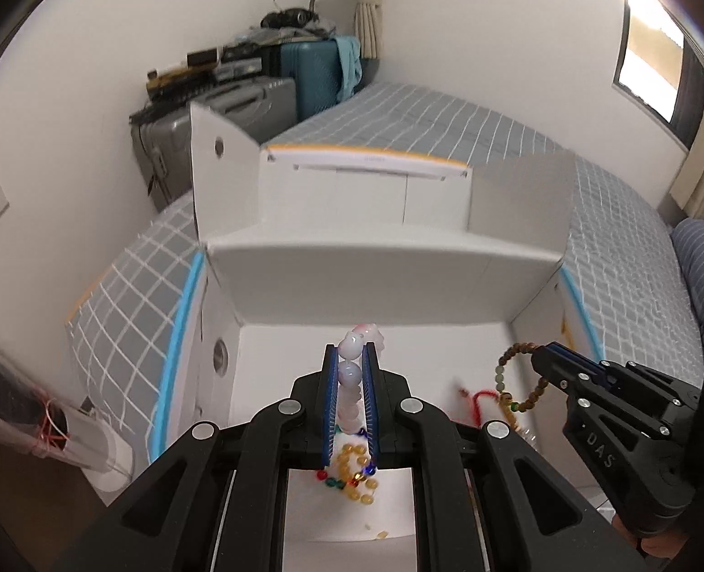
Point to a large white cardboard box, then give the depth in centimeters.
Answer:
(374, 280), 23.7 centimeters

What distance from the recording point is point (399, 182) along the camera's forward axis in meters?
0.41

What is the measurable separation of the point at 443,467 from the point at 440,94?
1.20m

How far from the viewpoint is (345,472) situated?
0.20 metres

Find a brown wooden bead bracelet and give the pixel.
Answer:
[519,375]

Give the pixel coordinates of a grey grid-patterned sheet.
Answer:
(442, 116)

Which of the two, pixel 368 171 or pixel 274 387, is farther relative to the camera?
pixel 368 171

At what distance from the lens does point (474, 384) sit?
26.5 centimetres

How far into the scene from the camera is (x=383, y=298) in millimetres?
258

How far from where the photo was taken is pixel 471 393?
25.8 centimetres

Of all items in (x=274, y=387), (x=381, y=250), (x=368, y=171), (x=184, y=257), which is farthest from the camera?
(x=368, y=171)

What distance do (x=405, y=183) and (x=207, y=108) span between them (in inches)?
18.67

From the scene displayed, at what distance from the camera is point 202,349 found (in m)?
0.18

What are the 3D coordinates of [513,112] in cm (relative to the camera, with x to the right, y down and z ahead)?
(64.9, -69.4, 81.8)

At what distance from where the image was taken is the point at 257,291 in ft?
0.79

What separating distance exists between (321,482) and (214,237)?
0.740 feet

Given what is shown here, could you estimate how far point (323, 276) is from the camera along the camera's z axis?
0.751 feet

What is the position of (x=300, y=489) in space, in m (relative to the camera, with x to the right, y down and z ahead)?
(-0.044, 0.177, 0.193)

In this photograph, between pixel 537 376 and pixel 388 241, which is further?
pixel 537 376

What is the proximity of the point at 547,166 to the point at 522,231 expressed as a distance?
0.288 ft
